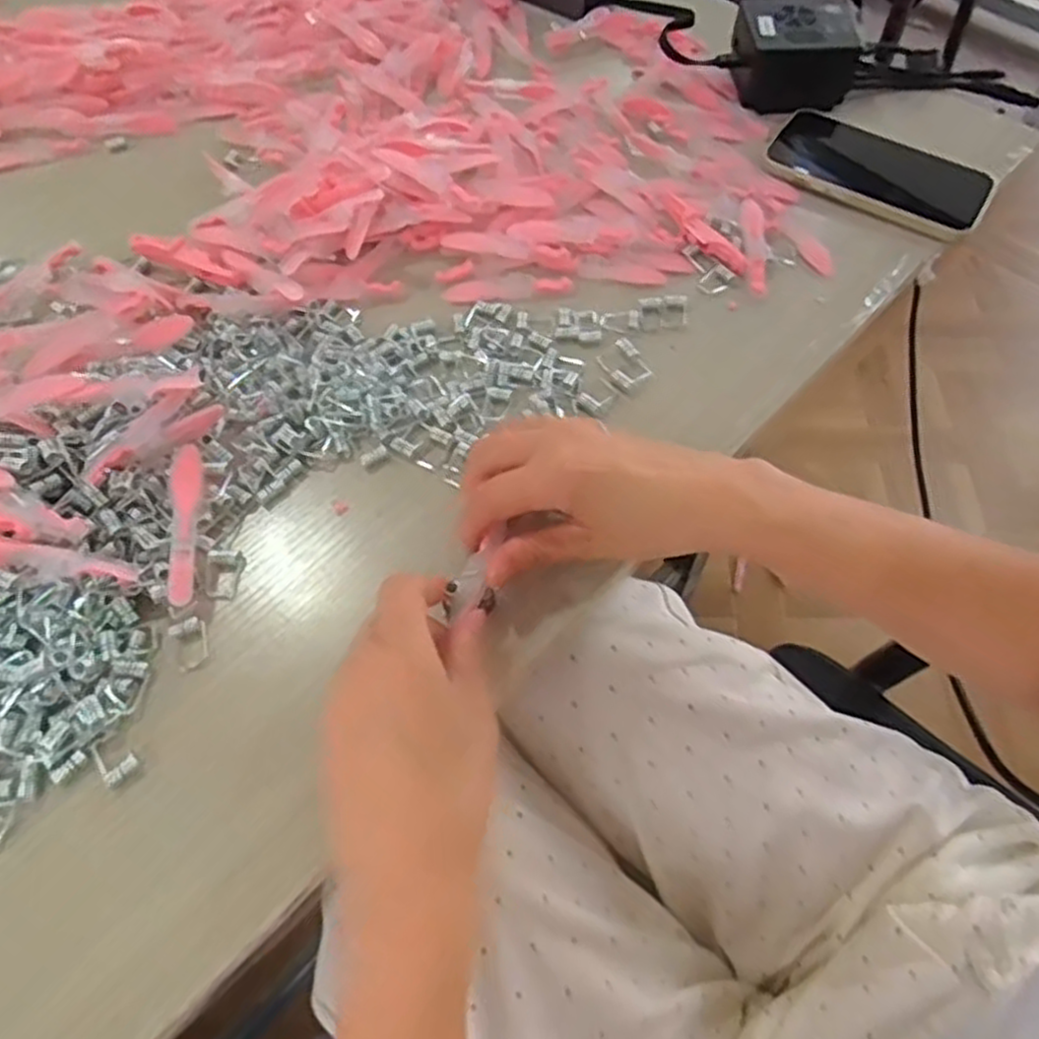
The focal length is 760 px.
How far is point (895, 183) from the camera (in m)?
0.510
